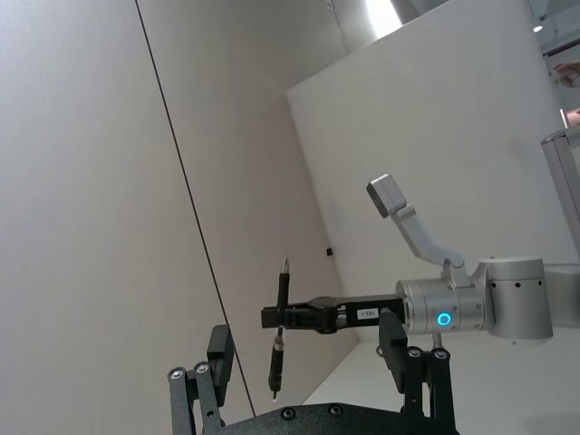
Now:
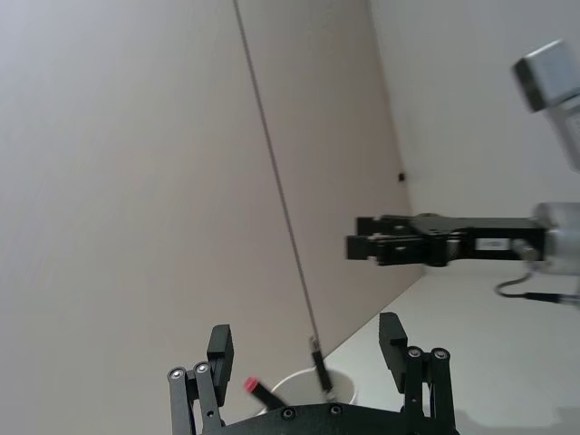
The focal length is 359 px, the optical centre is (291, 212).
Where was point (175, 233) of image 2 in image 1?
[107, 330]
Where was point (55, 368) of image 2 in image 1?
out of view
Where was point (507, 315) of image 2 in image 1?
hidden
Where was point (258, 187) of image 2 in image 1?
[192, 275]
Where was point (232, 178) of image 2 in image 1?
[166, 269]
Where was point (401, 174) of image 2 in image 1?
[329, 249]
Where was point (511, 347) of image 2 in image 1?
hidden
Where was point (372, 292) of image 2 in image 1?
[311, 366]
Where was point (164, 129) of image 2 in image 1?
[97, 229]
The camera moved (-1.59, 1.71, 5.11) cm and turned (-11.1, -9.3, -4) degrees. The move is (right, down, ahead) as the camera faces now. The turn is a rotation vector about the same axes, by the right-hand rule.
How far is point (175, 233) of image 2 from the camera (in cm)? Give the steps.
In image 1: (107, 330)
Lens distortion: small
Without the rotation = (107, 330) rotated by (11.1, 9.3, 4) degrees = (176, 242)
Shift in y = 242 - 233 = 9 px, too small to triangulate
Estimated depth ≈ 44.9 cm
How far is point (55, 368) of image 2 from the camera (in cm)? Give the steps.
In image 1: out of view, so can't triangulate
Estimated depth ≈ 34.9 cm
